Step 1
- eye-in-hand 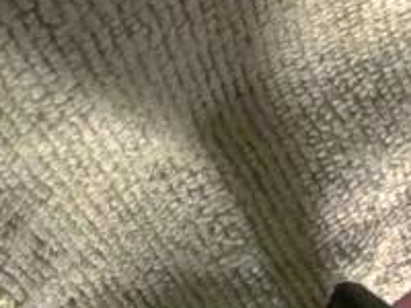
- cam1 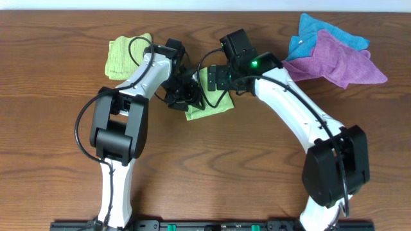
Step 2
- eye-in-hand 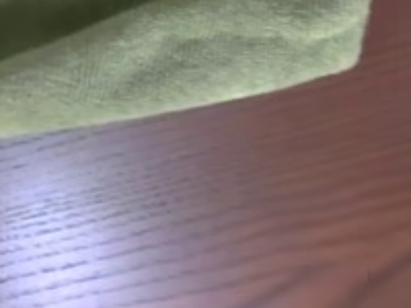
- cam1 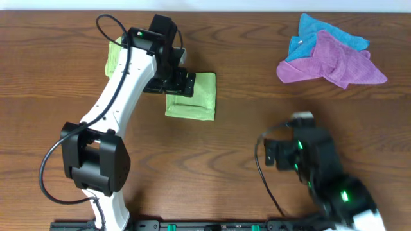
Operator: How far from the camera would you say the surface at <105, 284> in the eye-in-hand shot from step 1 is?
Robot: 0.111 metres
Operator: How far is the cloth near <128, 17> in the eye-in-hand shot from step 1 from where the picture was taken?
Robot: 0.082 metres
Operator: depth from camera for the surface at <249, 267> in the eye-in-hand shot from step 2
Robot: 0.291 metres
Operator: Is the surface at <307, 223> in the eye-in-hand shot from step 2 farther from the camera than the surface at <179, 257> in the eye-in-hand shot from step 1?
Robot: yes
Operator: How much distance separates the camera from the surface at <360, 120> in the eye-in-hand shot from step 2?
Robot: 0.274 metres
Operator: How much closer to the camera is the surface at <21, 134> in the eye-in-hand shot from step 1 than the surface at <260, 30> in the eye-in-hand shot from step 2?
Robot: 0.124 metres
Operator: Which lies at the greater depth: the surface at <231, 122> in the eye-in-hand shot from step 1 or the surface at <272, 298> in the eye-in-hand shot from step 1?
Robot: the surface at <272, 298> in the eye-in-hand shot from step 1
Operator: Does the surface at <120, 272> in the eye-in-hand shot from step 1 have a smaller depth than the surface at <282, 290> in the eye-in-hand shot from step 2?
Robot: yes
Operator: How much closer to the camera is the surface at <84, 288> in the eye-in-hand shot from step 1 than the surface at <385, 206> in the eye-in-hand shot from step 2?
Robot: 0.190 metres
